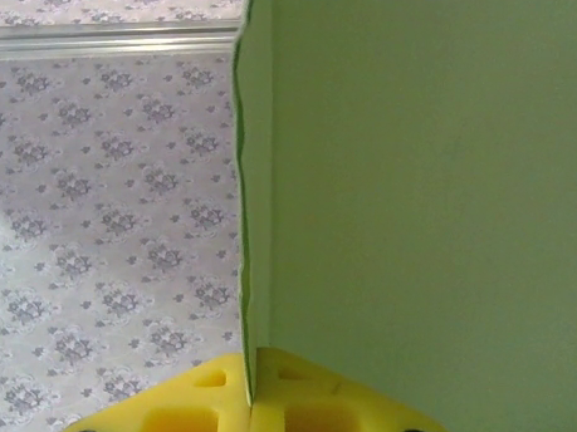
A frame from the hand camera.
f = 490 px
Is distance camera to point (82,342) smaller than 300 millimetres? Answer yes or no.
no
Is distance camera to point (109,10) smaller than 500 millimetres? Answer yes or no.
no
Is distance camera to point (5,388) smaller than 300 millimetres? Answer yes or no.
no
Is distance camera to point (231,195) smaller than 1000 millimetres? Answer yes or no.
yes
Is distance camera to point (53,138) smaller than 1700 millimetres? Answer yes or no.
yes
